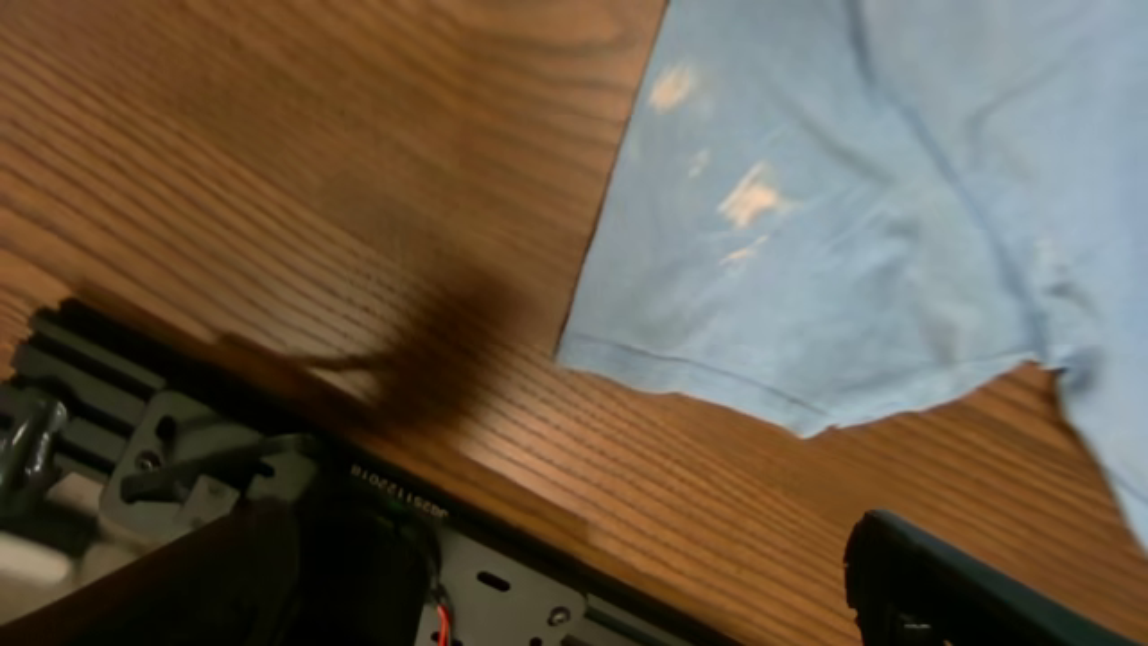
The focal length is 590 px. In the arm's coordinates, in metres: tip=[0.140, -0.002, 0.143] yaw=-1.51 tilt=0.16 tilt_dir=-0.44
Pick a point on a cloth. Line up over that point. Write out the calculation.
Cloth: at (870, 241)
Spot straight below the gripper: (546, 288)
Error right in the picture ≈ 0.136 m
Error up in the picture ≈ 0.020 m
Picture right, in the arm's axes = (cos(yaw), sin(yaw)) = (cos(-1.51), sin(-1.51)) = (0.061, -0.998)
Picture up, in the arm's axes = (-sin(yaw), cos(yaw)) = (0.998, 0.061)
Move = error right × picture right + error up × picture up = 0.136 × (0.061, -0.998) + 0.020 × (0.998, 0.061) = (0.028, -0.135) m
Target = tip + move = (0.140, -0.002) + (0.028, -0.135) = (0.168, -0.137) m
Distance to move = √(0.028² + (-0.135)²) = 0.138 m
Lined up already (within 0.02 m)? 0.138 ≥ 0.02, so no
